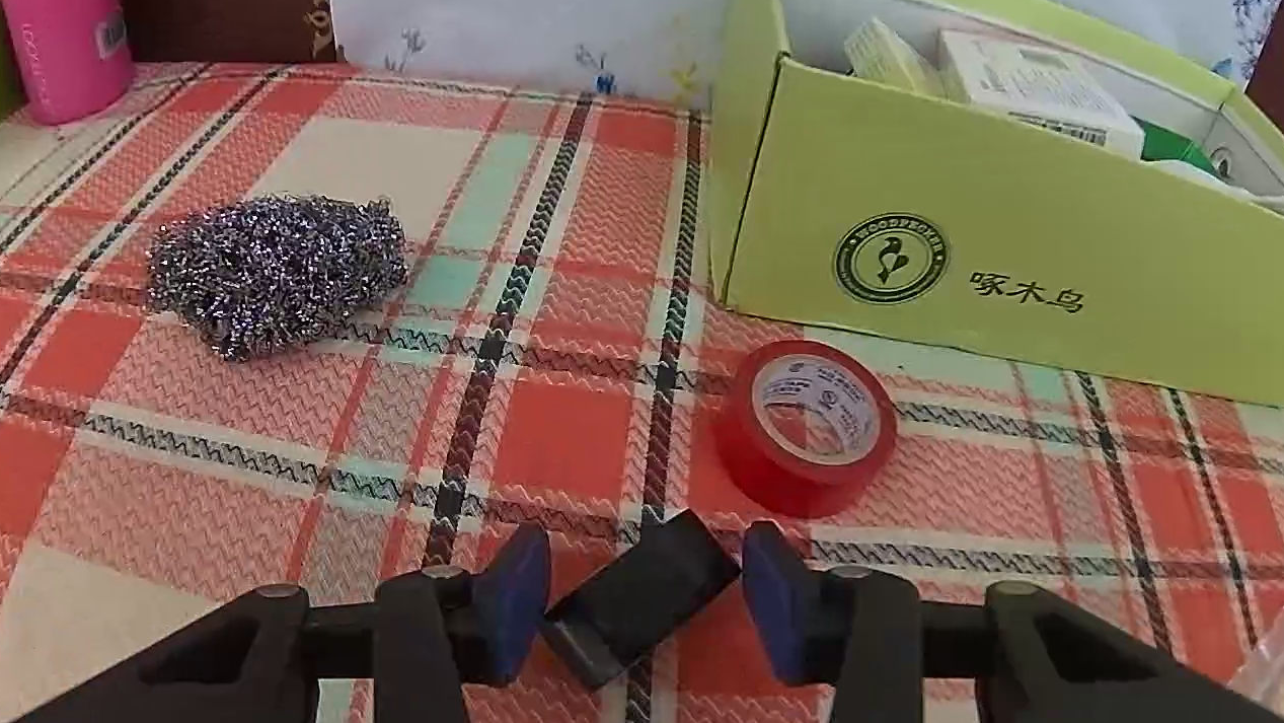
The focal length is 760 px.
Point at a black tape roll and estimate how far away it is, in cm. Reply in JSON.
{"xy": [644, 610], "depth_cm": 14.1}
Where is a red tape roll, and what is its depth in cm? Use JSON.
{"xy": [806, 428], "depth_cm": 20.0}
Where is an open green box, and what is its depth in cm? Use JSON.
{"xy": [1013, 281], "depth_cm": 21.7}
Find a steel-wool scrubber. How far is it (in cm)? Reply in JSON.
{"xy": [279, 271], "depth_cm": 17.5}
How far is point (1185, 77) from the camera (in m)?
0.298
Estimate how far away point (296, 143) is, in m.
0.274
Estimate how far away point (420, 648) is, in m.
0.079
